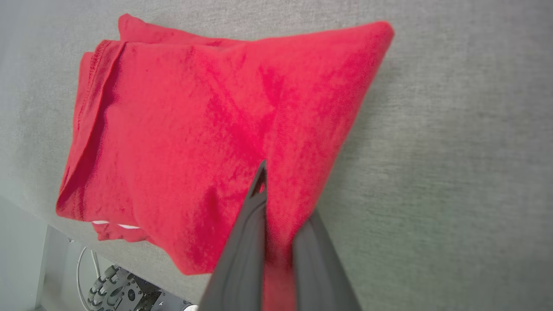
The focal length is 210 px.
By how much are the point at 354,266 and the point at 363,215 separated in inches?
1.20

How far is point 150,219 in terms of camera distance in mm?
135

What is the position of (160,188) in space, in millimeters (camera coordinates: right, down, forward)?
(-74, 24, 136)

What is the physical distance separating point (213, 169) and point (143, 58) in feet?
0.337

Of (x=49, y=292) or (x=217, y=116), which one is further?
(x=49, y=292)

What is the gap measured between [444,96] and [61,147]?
0.370 meters

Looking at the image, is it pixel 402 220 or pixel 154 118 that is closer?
pixel 402 220

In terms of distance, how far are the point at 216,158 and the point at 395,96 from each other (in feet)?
0.357

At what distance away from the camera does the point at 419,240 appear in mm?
109

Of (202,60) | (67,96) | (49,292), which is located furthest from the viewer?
(49,292)

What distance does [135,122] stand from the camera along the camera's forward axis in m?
0.150

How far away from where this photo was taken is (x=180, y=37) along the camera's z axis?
16.3cm

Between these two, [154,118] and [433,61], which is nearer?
[433,61]

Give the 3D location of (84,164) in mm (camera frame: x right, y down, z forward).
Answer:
(-150, 9, 160)

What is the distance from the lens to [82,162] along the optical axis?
0.525ft

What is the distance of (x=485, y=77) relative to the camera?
0.332 feet

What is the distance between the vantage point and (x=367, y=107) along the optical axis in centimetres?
12.0

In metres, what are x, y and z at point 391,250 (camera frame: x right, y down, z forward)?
(0.064, 0.054, 0.113)

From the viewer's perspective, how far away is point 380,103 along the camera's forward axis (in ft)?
0.386

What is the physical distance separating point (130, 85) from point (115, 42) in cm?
3.7

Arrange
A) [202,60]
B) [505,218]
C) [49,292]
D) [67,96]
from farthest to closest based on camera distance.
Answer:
[49,292]
[67,96]
[202,60]
[505,218]

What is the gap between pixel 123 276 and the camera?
0.462 metres

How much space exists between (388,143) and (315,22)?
88mm
